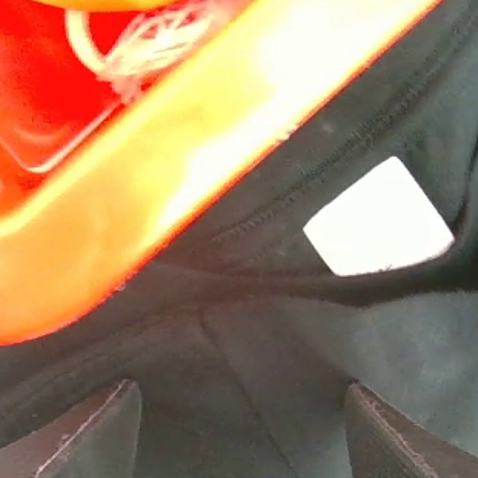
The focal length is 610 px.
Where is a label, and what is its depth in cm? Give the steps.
Location: (377, 220)
Edges: (328, 266), (426, 197)
Size in pixels = √((426 − 328)² + (266 − 197)²) = 120 px
Actual size ≈ 3.1 cm
Distance = focal length × actual size / size in pixels = 610 × 3.1 / 120 = 15.8 cm
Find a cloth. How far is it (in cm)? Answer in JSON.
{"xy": [268, 472], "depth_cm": 15.9}
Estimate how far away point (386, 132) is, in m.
0.148
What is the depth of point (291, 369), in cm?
15.2
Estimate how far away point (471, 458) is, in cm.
9.6
